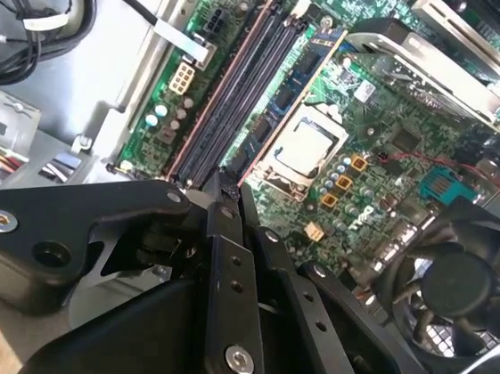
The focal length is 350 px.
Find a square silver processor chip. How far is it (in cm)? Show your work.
Location: (308, 147)
Opposite edges: (288, 167), (319, 130)
Apparent span = √((319 - 288)² + (167 - 130)²) = 48 px
Real span ≈ 3.5 cm
Distance = focal length · real span / apparent span = 350 · 3.5 / 48 = 25.5 cm
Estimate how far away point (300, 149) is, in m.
0.268
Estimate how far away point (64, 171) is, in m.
0.236
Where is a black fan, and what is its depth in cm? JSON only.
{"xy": [455, 285], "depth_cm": 21.8}
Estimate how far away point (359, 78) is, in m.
0.251
